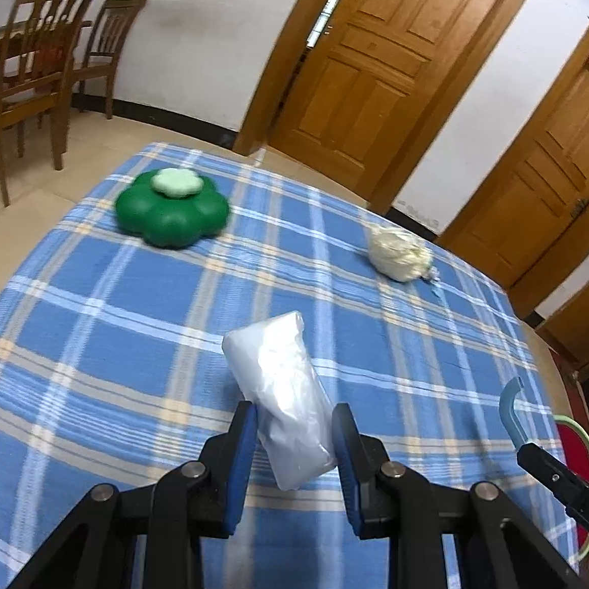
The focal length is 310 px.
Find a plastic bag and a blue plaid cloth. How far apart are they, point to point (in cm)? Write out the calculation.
Plastic bag: pixel (266, 353), depth ≈ 12.4 cm
Blue plaid cloth: pixel (94, 374), depth ≈ 13.8 cm
Gap in the image plane ≈ 9.6 cm
Depth gap = 13.8 - 12.4 = 1.4 cm
Straight-line distance = sqrt(gap in the image plane^2 + depth gap^2) = sqrt(9.6^2 + 1.4^2) = 9.7 cm
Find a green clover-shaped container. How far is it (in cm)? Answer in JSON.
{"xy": [162, 221], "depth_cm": 19.3}
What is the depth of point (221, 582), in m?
0.10
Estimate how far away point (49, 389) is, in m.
0.12
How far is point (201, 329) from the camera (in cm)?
18.2
